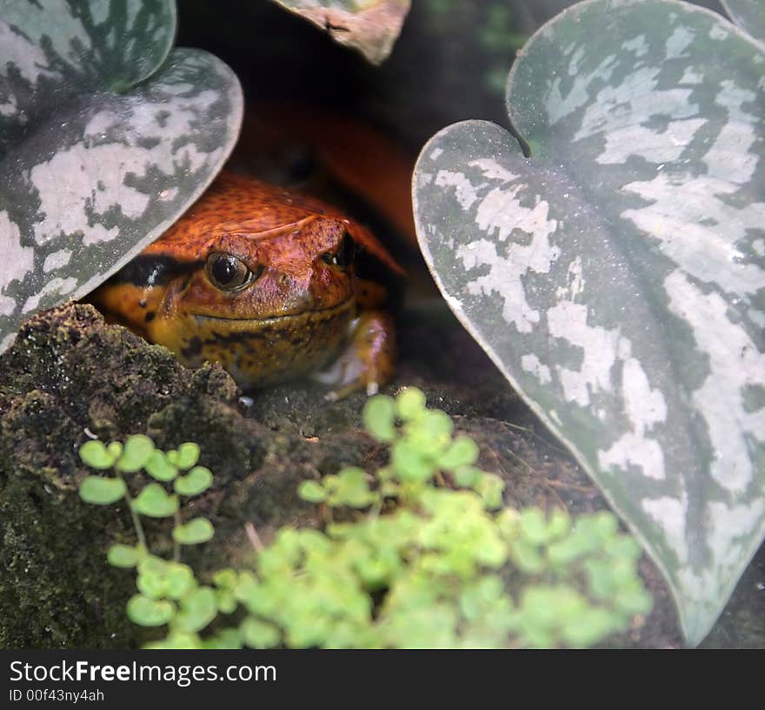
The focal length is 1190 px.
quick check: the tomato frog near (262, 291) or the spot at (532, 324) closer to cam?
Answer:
spot at (532, 324)
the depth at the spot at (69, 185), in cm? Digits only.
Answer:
20.7
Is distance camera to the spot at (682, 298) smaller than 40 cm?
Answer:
yes
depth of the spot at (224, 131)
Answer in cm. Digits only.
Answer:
21.4
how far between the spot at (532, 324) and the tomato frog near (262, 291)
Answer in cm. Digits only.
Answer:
5.9
